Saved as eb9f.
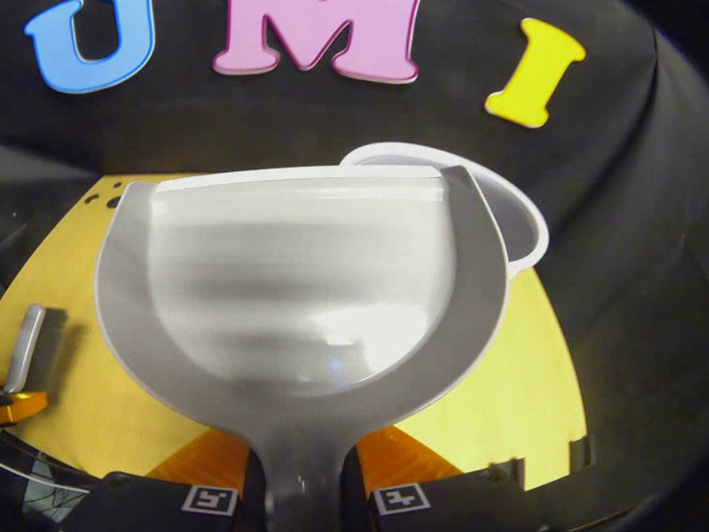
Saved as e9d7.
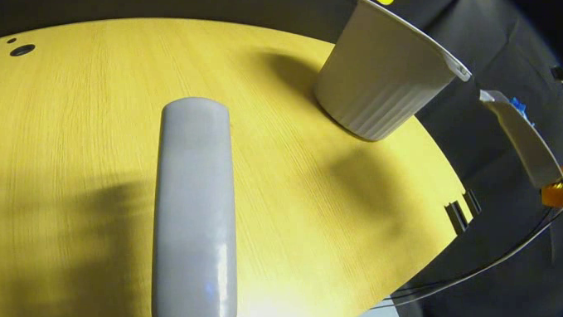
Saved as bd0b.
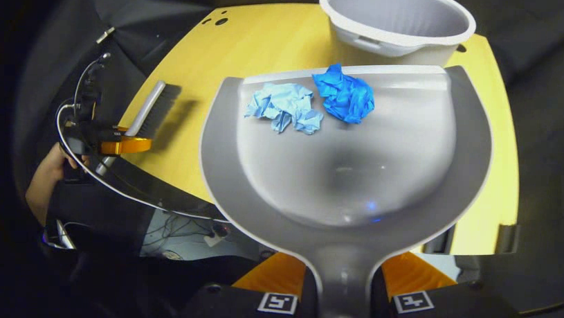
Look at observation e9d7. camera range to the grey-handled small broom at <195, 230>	4.0 in
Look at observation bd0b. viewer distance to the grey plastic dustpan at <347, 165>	6.2 in
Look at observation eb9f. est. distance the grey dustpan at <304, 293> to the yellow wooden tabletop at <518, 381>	17.8 in
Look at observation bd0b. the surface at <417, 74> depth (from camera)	5.4 in
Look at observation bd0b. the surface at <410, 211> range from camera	4.9 in
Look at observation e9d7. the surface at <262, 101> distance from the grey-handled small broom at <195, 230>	12.7 in
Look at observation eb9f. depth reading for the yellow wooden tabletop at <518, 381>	17.1 in
